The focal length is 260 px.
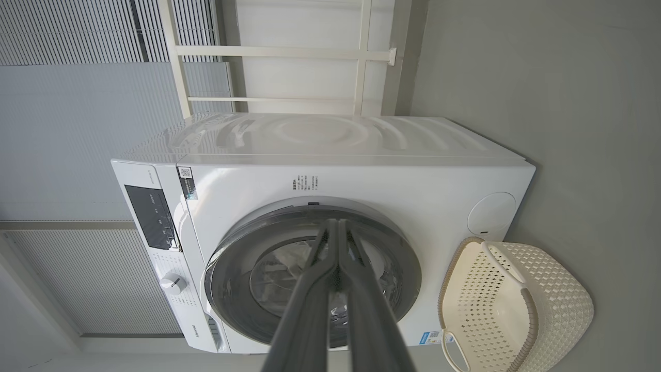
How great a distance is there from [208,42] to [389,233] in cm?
103.7

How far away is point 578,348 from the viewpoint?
0.394 meters

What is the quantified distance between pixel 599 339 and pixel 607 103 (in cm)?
35.5

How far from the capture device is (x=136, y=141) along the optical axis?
1170 mm

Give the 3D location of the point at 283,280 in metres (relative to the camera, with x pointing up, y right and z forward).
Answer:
(-0.222, -0.107, 0.591)

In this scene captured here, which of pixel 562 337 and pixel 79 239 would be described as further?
pixel 79 239

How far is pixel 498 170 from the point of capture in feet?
1.513

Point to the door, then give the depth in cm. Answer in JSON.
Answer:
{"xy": [227, 289], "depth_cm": 52.0}

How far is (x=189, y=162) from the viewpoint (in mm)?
432

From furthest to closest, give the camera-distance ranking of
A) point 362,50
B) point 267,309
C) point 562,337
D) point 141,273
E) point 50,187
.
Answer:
point 141,273 → point 50,187 → point 362,50 → point 267,309 → point 562,337

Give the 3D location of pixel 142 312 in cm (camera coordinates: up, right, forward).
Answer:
(-84.3, -123.5, 164.1)

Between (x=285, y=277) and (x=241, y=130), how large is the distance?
0.357 meters

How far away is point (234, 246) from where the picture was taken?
45.7 centimetres

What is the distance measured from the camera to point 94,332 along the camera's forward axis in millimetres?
1721

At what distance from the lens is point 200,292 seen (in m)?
0.572

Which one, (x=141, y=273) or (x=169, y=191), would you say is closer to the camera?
(x=169, y=191)

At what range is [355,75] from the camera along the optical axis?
1.094 metres

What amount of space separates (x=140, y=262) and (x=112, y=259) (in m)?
0.156
